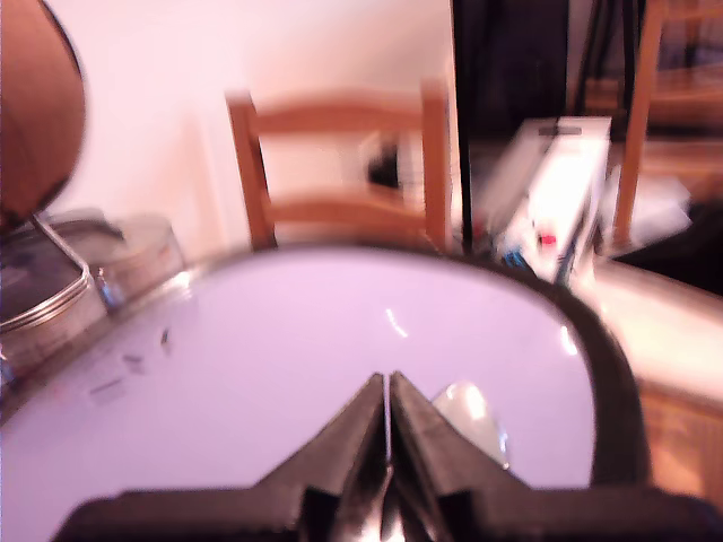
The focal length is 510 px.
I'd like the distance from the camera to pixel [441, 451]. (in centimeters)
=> 9.0 centimeters
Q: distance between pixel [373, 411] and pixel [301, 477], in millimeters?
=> 27 millimeters
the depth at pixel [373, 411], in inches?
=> 4.2 inches
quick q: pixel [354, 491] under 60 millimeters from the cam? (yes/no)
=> no
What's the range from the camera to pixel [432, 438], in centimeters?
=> 9.4 centimeters
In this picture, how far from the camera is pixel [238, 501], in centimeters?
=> 5.7 centimeters
